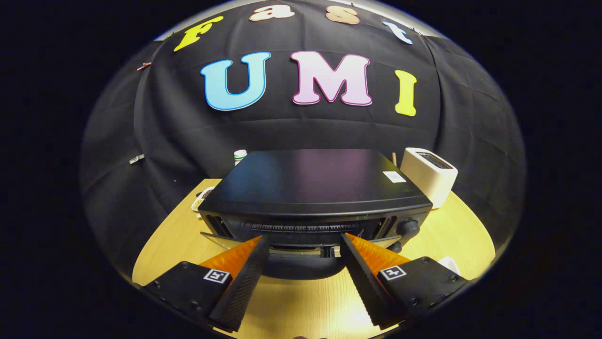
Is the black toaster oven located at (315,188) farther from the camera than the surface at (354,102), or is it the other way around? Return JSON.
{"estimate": "surface at (354,102)"}
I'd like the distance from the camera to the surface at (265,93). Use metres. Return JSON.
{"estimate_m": 0.546}
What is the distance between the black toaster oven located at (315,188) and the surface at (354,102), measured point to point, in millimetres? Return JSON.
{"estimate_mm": 594}
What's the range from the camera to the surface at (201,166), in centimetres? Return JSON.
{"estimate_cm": 65.9}
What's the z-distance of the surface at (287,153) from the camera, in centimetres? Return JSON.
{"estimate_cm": 33.0}
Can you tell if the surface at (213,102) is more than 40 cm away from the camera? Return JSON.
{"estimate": true}
